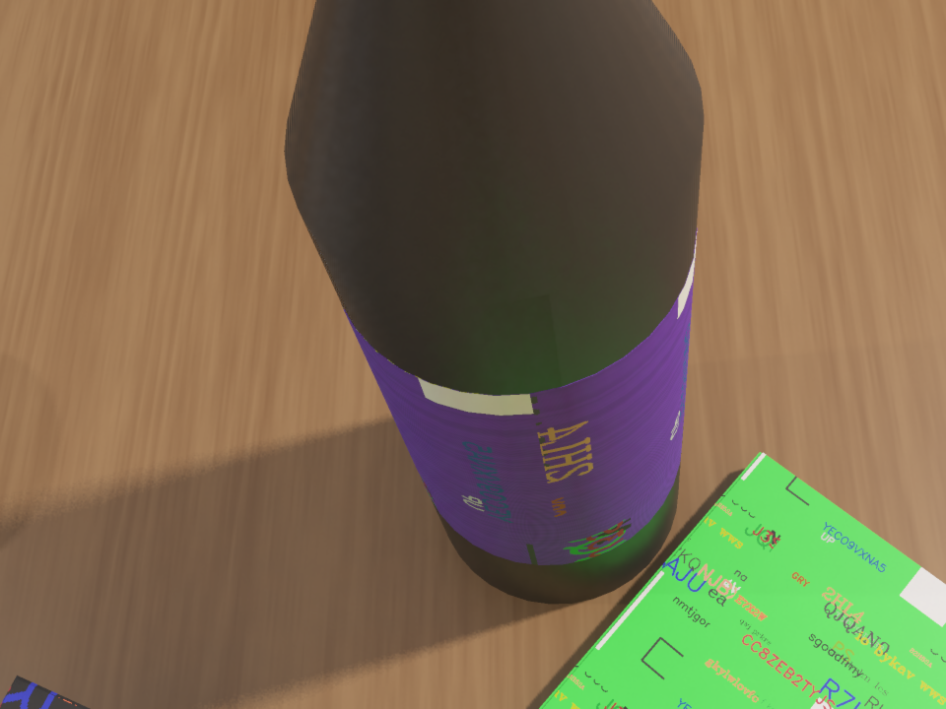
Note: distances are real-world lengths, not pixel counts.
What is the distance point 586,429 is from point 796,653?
128 millimetres

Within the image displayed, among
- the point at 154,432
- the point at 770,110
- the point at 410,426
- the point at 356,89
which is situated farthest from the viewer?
the point at 770,110

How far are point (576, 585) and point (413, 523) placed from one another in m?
0.061

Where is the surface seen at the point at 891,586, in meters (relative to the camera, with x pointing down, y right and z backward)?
(0.066, 0.119, -0.341)

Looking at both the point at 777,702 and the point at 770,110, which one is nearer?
the point at 777,702

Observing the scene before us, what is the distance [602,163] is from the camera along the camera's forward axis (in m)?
0.188

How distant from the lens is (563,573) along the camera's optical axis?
1.098 feet

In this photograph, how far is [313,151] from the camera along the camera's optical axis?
199mm

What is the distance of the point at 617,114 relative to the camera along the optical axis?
0.186 meters

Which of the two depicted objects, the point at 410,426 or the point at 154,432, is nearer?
the point at 410,426

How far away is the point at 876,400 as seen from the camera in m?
0.379

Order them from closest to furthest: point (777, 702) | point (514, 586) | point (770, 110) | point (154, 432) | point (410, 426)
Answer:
point (410, 426) < point (777, 702) < point (514, 586) < point (154, 432) < point (770, 110)

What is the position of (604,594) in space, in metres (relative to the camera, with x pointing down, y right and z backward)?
(0.073, 0.040, -0.362)

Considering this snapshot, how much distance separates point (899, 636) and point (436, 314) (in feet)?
0.655

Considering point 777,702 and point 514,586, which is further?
point 514,586

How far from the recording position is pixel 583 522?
0.300 m

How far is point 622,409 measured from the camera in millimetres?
251

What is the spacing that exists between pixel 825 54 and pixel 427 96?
310 mm

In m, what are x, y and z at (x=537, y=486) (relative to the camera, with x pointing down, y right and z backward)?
(0.030, 0.015, -0.274)

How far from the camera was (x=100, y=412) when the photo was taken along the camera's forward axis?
41.4 centimetres

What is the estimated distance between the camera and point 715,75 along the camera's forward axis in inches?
17.54

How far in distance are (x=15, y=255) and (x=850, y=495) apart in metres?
0.310

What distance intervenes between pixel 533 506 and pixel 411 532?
0.101 meters
